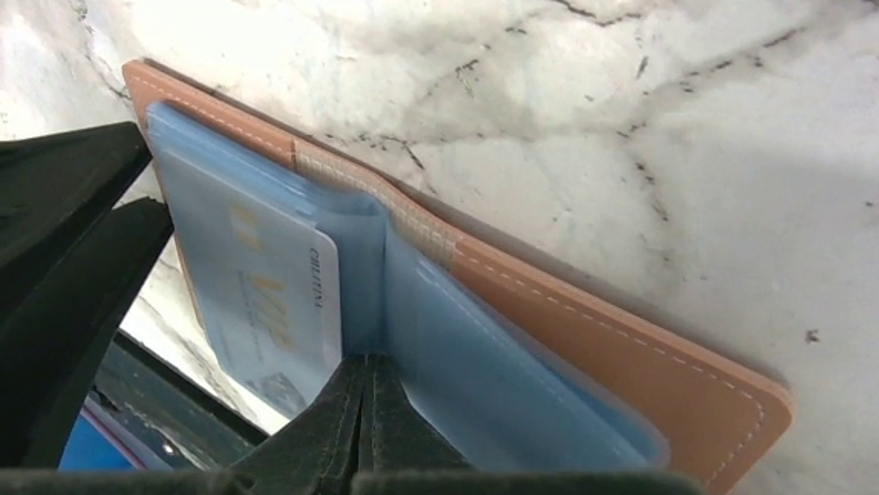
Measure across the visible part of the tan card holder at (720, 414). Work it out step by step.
True size ~ 14.2 cm
Opposite edges: (183, 80), (765, 452)
Size in the image = sqrt((765 - 183)**2 + (452 - 80)**2) = 691 px
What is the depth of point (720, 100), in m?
0.073
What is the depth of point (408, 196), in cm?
11.6
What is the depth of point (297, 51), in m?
0.114
